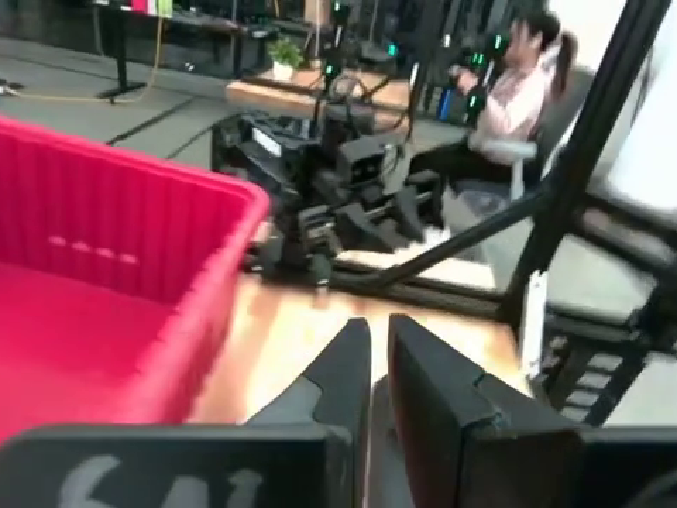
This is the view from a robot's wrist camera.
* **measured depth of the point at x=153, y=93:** 431.6 centimetres
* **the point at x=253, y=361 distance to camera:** 59.0 centimetres
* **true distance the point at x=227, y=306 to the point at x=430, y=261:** 33.8 centimetres
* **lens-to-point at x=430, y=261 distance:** 72.9 centimetres
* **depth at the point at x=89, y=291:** 63.0 centimetres
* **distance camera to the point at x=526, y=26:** 229.1 centimetres
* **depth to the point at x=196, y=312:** 34.7 centimetres
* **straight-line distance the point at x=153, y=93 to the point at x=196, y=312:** 457.0 centimetres
